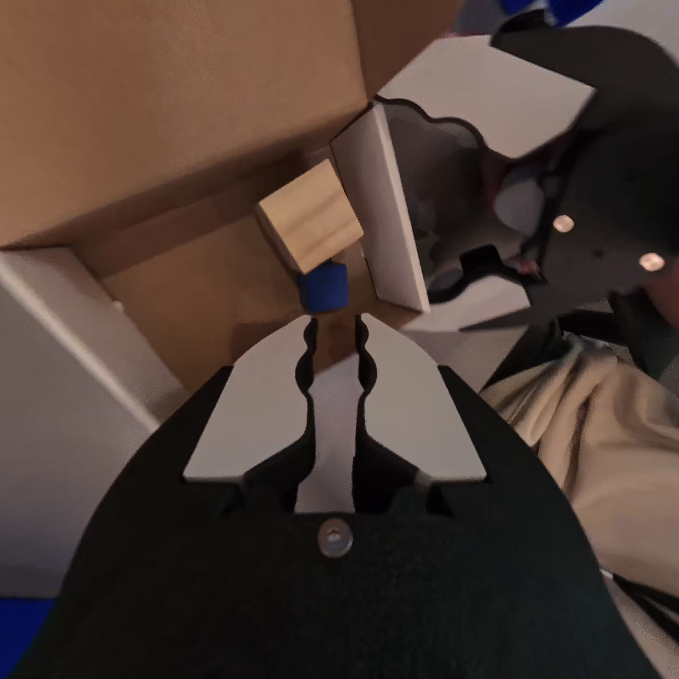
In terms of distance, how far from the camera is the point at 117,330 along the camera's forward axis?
141mm

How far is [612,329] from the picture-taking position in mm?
407

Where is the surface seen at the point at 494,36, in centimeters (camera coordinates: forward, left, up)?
(10.0, -5.4, 10.6)

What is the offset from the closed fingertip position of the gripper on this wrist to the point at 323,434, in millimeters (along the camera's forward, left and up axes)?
(92, 12, -88)

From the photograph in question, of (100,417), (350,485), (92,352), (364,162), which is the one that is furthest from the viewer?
(350,485)

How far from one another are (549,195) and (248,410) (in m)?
0.150

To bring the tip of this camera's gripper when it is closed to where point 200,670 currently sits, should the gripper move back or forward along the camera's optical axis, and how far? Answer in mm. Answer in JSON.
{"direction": "back", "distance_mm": 107}

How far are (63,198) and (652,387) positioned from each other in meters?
0.563

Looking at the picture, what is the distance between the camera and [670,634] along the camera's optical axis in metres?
0.277

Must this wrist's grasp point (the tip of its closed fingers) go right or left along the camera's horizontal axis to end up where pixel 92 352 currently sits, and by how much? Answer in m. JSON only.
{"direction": "left", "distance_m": 0.097}

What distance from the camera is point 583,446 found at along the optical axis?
35.1cm

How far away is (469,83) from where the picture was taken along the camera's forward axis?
10.8 centimetres

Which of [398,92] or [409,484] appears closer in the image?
[409,484]

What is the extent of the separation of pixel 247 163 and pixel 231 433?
0.116 meters

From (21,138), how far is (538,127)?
17.3 cm

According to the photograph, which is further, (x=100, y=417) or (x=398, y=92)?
(x=100, y=417)

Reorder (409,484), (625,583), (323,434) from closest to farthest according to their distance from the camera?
(409,484) → (323,434) → (625,583)

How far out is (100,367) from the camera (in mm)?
114

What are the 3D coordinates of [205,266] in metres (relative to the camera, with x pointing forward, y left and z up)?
(0.163, 0.077, 0.042)

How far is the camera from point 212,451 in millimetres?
67

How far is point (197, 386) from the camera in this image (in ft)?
0.605

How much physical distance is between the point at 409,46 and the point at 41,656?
163 millimetres

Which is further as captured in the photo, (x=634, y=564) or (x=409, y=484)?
(x=634, y=564)

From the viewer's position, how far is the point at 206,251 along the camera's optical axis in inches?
6.34

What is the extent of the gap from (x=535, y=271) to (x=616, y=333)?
1.236 feet

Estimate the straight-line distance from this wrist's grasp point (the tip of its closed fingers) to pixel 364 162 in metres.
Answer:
0.082

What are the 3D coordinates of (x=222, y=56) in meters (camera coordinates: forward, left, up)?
(0.092, 0.038, 0.091)
